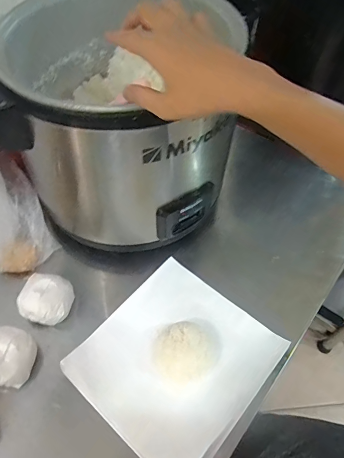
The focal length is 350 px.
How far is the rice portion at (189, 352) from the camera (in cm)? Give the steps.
Edges: (151, 352), (218, 352)
Physical span: about 10.2 cm
Span in pixels = 218 - 151 = 67 px
Distance = focal length * physical span / span in pixels = 350 * 10.2 / 67 = 53.3 cm
